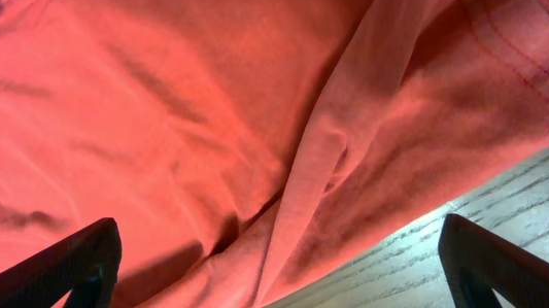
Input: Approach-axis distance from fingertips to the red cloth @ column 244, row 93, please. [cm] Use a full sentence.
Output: Along the gripper's pointing direction, the red cloth @ column 244, row 93 lies ahead of the fingertips by 8.2 cm.
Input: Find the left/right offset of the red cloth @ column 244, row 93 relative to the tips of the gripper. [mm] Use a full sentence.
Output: Measured left/right from the fingertips, the red cloth @ column 244, row 93 sits 16 mm to the left.
